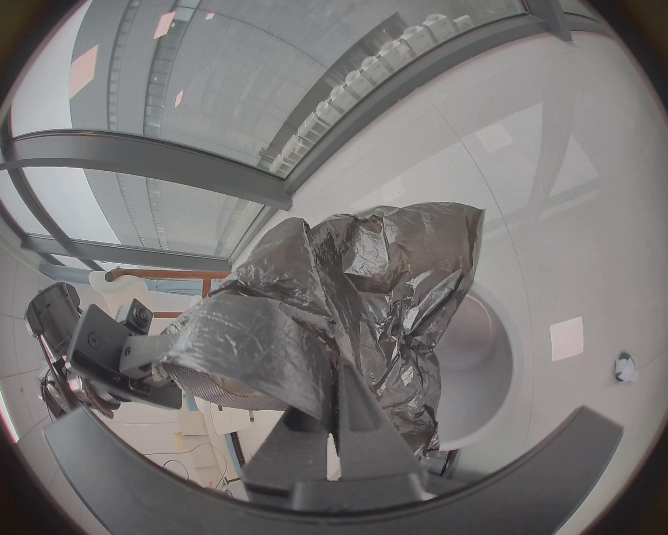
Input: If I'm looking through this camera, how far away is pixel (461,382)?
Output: About 28.8 centimeters from the camera.
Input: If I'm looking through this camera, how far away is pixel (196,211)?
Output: About 99.5 centimeters from the camera.
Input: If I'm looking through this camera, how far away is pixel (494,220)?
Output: About 28.8 centimeters from the camera.
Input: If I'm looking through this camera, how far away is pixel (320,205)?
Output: About 73.4 centimeters from the camera.
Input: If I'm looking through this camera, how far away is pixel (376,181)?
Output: About 52.6 centimeters from the camera.
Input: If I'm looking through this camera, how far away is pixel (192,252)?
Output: About 152.1 centimeters from the camera.
